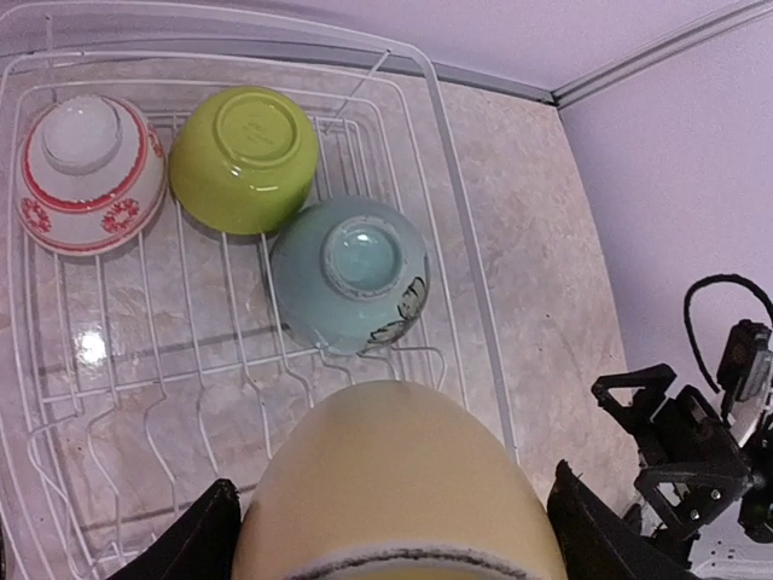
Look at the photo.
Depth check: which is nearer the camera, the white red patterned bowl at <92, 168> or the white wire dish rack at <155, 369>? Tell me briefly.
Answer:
The white red patterned bowl, by the look of it.
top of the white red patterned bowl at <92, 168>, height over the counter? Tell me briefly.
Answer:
It reaches 0.085 metres.
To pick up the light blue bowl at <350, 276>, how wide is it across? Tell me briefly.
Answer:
0.107 metres wide.
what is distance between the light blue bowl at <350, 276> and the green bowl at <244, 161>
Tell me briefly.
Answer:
They're about 0.098 metres apart.
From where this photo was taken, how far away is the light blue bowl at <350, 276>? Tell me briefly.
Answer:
It's about 0.259 metres away.
